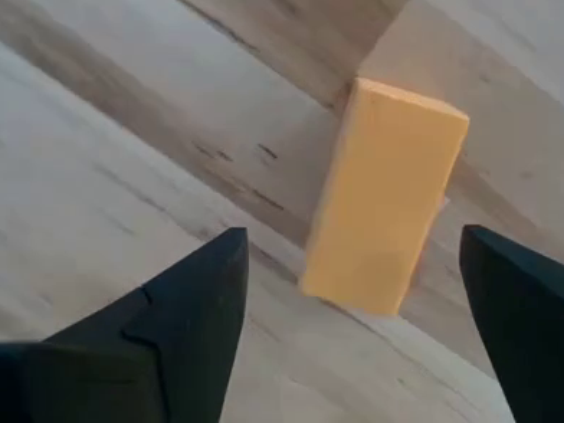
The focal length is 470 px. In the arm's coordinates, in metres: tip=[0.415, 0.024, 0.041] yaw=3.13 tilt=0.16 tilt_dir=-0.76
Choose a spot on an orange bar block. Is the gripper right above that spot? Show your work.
Orange bar block: at (386, 197)
Going straight down, the gripper lands at: (362, 216)
Gap right in the picture ≈ 0.006 m
Gap up in the picture ≈ 0.006 m
Picture right, in the arm's axes = (cos(yaw), sin(yaw)) = (cos(3.13), sin(3.13)) = (-1.000, 0.012)
Picture up, in the arm's axes = (-sin(yaw), cos(yaw)) = (-0.012, -1.000)
Move = gap right × picture right + gap up × picture up = 0.006 × (-1.000, 0.012) + 0.006 × (-0.012, -1.000) = (-0.006, -0.006) m
Goal = tip + move = (0.415, 0.024) + (-0.006, -0.006) = (0.409, 0.018) m
Length of the move = √((-0.006)² + (-0.006)²) = 0.008 m
Lined up (within 0.02 m)? 0.008 < 0.02, so yes
